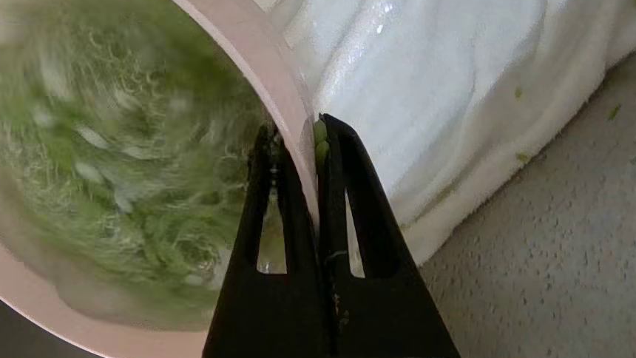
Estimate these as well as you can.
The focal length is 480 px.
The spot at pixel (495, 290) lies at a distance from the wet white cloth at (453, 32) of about 15.0 cm.
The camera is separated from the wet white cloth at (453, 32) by 28.4 cm.
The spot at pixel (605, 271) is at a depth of 22.5 cm.
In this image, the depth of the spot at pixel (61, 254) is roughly 17.3 cm.
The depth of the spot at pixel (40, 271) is 17.3 cm.
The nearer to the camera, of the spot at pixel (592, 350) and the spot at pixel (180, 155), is the spot at pixel (180, 155).
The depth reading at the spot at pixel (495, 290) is 28.4 cm.
